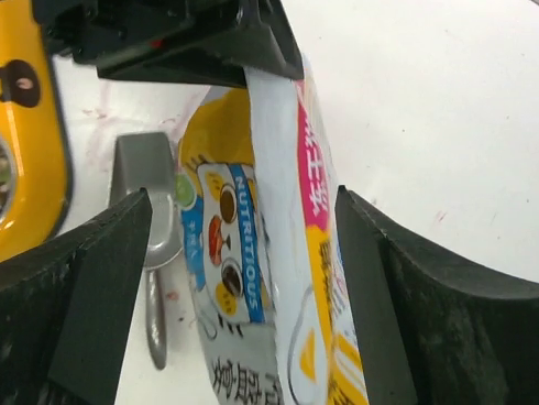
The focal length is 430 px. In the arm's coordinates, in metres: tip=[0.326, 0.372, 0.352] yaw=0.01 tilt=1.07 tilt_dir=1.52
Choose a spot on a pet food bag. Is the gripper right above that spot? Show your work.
Pet food bag: pixel (281, 146)
Where the gripper would land: (225, 213)
Offset right in the picture: about 0.022 m
Offset up in the picture: about 0.028 m
Picture right, in the arm's axes = (cos(yaw), sin(yaw)) = (cos(0.01), sin(0.01)) = (1.000, 0.010)
Picture up, in the arm's axes = (-sin(yaw), cos(yaw)) = (-0.010, 1.000)
Move = offset right * picture right + offset up * picture up = 0.022 * (1.000, 0.010) + 0.028 * (-0.010, 1.000) = (0.022, 0.028) m
New position = tip + move = (0.326, 0.372) + (0.022, 0.028) = (0.348, 0.400) m
Length of the move = sqrt(0.022^2 + 0.028^2) = 0.036 m
Lined up (within 0.02 m)? 0.036 >= 0.02, so no
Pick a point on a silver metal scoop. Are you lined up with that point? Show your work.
Silver metal scoop: pixel (143, 163)
Where the gripper would land: (225, 213)
Offset right in the picture: about -0.078 m
Offset up in the picture: about 0.057 m
Picture right, in the arm's axes = (cos(yaw), sin(yaw)) = (cos(0.01), sin(0.01)) = (1.000, 0.010)
Picture up, in the arm's axes = (-sin(yaw), cos(yaw)) = (-0.010, 1.000)
Move = offset right * picture right + offset up * picture up = -0.078 * (1.000, 0.010) + 0.057 * (-0.010, 1.000) = (-0.079, 0.056) m
New position = tip + move = (0.326, 0.372) + (-0.079, 0.056) = (0.247, 0.428) m
Length of the move = sqrt((-0.079)^2 + 0.056^2) = 0.097 m
Lined up (within 0.02 m)? 0.097 >= 0.02, so no
